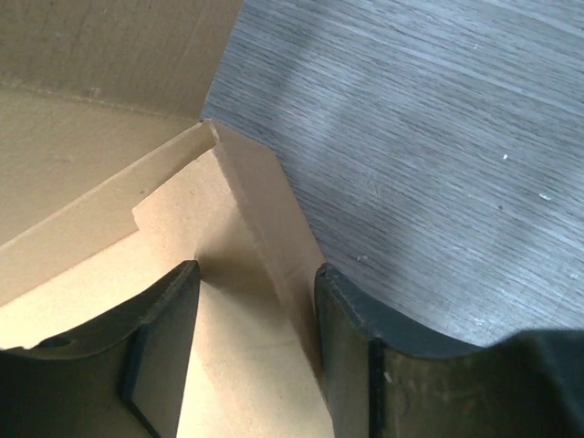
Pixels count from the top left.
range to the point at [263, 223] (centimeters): 13.9
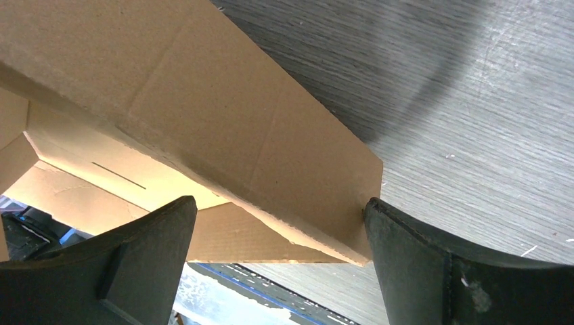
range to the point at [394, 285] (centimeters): 10.8
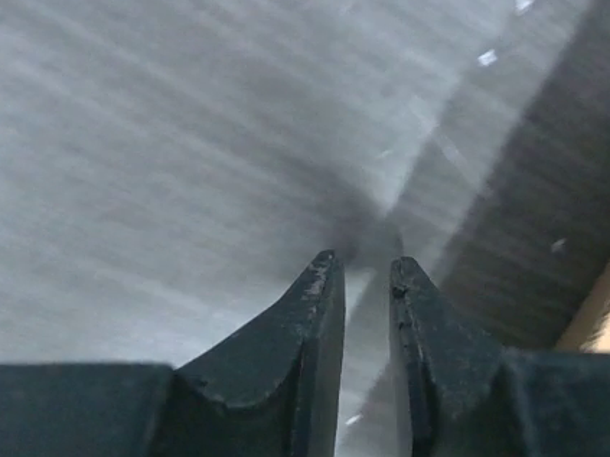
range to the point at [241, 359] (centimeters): 8.6
